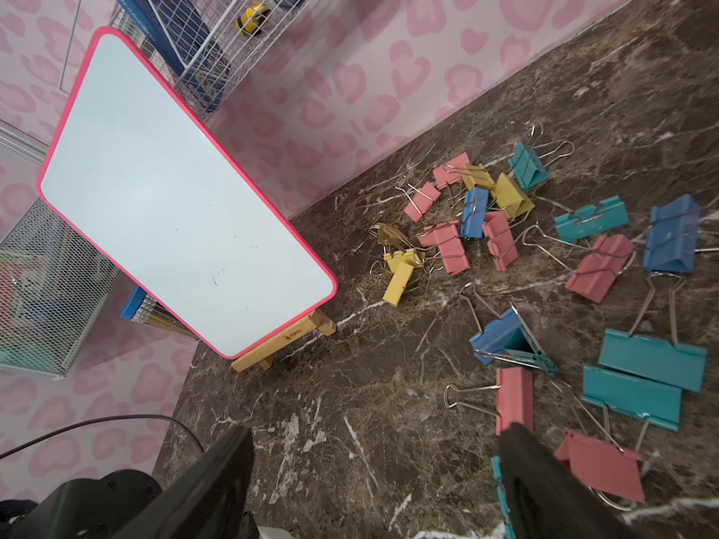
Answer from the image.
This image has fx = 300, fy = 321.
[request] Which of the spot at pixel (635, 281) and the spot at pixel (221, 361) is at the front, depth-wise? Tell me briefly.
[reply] That would be the spot at pixel (635, 281).
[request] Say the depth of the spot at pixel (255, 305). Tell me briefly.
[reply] Estimated at 45.2 cm.
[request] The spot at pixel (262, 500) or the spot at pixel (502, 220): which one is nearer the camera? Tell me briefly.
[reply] The spot at pixel (502, 220) is closer to the camera.
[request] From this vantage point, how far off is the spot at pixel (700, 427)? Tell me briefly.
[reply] Around 17.9 cm.
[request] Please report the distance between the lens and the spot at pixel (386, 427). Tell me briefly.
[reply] It's 32.6 cm away.
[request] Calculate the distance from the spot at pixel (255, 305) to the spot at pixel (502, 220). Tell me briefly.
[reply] Roughly 34.8 cm.
